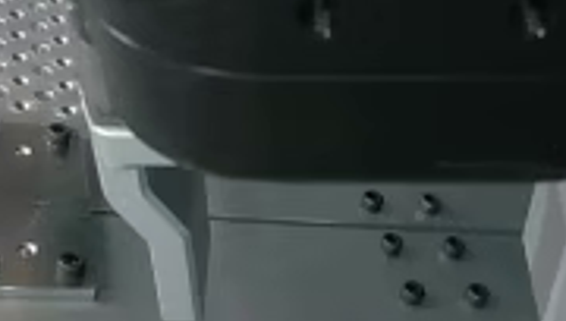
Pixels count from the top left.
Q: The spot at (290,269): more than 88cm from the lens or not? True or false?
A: False.
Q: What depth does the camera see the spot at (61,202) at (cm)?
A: Its depth is about 37.9cm.
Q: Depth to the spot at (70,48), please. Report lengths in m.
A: Estimated at 0.480m.
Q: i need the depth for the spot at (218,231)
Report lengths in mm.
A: 396mm from the camera.
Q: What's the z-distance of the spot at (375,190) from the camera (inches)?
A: Looks like 17.4in.
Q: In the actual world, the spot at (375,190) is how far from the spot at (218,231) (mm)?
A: I get 85mm.
